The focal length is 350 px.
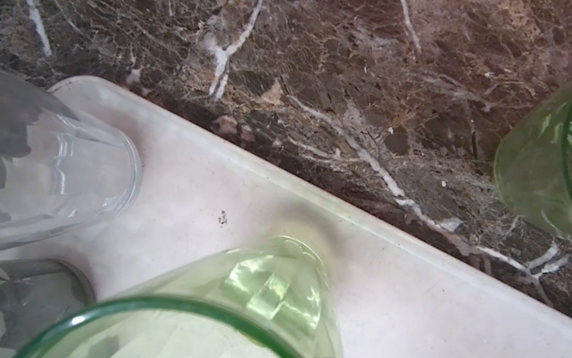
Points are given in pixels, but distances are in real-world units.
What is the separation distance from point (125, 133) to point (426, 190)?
194 millimetres

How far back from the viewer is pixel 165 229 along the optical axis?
0.777 feet

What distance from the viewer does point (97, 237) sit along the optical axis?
24.4 cm

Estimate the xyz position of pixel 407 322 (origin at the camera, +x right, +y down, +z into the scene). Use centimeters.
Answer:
(7.7, 8.3, 21.0)

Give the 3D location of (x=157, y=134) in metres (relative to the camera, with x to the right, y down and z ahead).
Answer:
(-0.079, -0.026, 0.239)

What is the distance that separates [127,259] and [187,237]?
0.132 ft

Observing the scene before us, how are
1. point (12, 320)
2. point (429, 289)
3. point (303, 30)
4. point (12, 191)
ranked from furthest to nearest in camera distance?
point (303, 30) → point (429, 289) → point (12, 320) → point (12, 191)

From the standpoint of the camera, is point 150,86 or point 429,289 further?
point 150,86

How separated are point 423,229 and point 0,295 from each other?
22.0 centimetres

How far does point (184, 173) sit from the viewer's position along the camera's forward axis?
0.769 ft

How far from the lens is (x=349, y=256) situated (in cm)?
21.7

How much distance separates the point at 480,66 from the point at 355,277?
0.15m

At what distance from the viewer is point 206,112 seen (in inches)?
9.40

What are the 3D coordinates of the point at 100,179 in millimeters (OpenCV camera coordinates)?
(-97, 1, 206)

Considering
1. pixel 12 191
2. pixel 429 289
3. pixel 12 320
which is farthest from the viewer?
pixel 429 289

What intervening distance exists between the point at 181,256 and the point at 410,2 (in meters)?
0.21

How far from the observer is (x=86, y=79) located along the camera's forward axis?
0.777ft

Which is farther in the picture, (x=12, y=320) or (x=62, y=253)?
(x=62, y=253)

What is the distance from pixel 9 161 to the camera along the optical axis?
0.15m

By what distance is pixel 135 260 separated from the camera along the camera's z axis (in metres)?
0.24

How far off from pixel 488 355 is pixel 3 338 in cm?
25.4

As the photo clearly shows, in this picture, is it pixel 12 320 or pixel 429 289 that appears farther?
pixel 429 289

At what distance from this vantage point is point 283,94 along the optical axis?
231 mm
